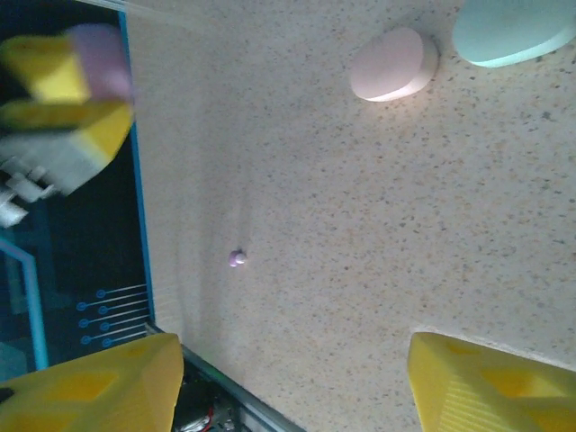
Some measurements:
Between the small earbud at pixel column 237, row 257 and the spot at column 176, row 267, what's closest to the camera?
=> Depth-wise, of the small earbud at pixel column 237, row 257 and the spot at column 176, row 267, the nearer is the small earbud at pixel column 237, row 257.
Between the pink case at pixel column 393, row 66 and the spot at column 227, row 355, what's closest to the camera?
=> Depth-wise, of the pink case at pixel column 393, row 66 and the spot at column 227, row 355, the nearer is the pink case at pixel column 393, row 66.
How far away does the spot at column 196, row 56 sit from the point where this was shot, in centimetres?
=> The spot at column 196, row 56 lies at roughly 49.1 cm from the camera.
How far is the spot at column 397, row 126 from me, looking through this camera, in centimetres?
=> In camera coordinates, the spot at column 397, row 126 has a depth of 25.9 cm.
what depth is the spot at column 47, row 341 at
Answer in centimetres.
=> The spot at column 47, row 341 lies at roughly 70.2 cm from the camera.
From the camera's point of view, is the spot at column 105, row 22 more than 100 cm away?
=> No
